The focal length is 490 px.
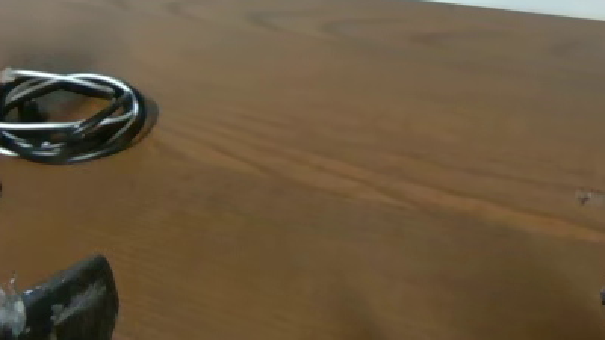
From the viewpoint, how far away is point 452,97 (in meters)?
0.40

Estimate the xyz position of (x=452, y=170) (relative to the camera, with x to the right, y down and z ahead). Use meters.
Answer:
(0.105, 0.000, 0.335)

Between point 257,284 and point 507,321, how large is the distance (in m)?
0.13

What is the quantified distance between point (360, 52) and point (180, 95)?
0.17 meters

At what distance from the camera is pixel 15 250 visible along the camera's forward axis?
1.041ft

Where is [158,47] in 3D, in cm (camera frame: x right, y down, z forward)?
(-14.7, -12.7, 51.2)

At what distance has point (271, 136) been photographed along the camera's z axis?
381 mm

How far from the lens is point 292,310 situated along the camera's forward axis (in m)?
0.27

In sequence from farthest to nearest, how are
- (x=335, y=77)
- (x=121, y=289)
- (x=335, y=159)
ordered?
(x=335, y=77) → (x=335, y=159) → (x=121, y=289)

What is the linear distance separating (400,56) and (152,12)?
306 millimetres

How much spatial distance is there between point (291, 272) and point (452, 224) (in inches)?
4.04

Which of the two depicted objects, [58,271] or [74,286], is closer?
[74,286]

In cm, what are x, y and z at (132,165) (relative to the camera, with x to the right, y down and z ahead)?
(-12.2, -0.4, 37.0)

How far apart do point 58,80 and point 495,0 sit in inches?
17.60

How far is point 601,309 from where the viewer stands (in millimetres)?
246

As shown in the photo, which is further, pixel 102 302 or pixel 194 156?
pixel 194 156

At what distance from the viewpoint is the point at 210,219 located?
0.32m

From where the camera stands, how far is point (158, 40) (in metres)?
0.53

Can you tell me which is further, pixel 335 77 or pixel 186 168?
pixel 335 77

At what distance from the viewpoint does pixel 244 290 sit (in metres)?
0.28

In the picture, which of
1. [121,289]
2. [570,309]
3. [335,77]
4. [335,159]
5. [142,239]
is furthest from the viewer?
[335,77]

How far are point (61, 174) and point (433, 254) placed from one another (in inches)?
10.46

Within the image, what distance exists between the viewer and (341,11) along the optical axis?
552mm
